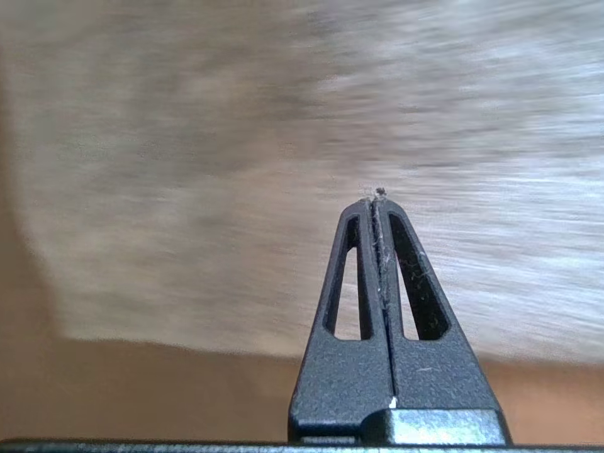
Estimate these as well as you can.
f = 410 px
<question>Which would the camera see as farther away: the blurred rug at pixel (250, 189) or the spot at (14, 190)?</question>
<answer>the spot at (14, 190)</answer>
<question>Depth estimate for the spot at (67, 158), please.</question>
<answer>34.4 centimeters</answer>
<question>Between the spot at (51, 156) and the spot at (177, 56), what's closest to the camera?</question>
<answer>the spot at (177, 56)</answer>
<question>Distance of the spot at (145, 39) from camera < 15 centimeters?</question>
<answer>no</answer>
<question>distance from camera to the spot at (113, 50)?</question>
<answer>29.6 centimeters</answer>
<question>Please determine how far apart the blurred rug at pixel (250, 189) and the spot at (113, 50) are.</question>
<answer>14.4 centimeters</answer>
